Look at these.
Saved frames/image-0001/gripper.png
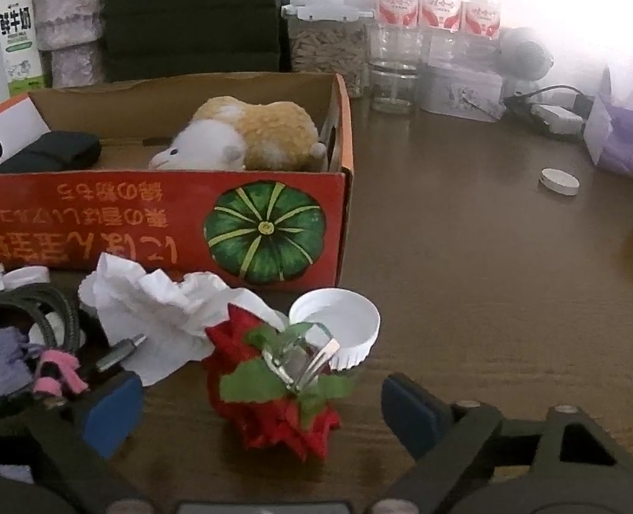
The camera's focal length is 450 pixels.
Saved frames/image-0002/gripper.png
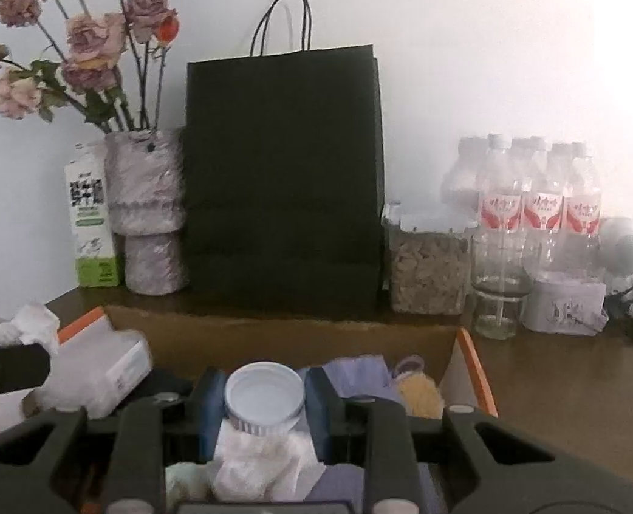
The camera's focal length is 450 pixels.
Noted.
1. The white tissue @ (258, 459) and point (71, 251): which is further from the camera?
The more distant is point (71, 251).
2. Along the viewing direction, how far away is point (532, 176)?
About 56.2 cm from the camera.
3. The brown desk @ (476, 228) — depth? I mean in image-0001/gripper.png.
I'd estimate 31.6 cm.
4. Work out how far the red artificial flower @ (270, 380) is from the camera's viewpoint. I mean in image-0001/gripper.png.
12.6 cm from the camera.
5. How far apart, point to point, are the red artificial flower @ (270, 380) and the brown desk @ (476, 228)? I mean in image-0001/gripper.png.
23.7 cm or so.
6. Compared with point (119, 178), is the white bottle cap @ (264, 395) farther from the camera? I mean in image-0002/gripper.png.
No.
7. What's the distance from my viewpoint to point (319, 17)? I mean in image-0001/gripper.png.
52.4 cm, roughly.
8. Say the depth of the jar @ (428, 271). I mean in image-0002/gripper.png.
That's 54.5 cm.
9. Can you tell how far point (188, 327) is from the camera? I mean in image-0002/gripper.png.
Somewhere near 38.8 cm.
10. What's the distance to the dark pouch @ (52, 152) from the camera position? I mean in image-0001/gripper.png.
That's 33.7 cm.
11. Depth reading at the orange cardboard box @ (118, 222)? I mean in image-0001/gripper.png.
21.8 cm, roughly.
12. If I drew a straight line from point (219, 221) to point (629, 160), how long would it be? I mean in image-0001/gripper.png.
I'd say 47.8 cm.
